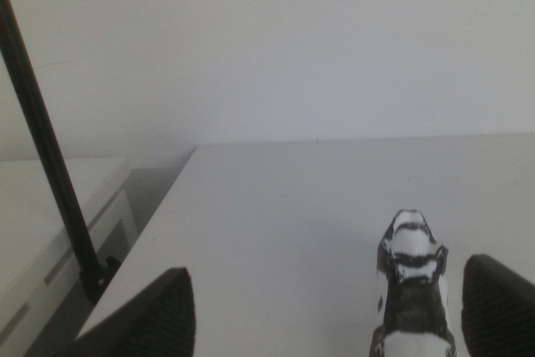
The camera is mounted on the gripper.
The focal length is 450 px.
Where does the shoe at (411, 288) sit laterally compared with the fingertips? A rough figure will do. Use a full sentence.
Measured sideways from the fingers, the position of the shoe at (411, 288) is 6 centimeters to the right.
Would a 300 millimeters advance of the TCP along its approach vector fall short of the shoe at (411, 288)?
no
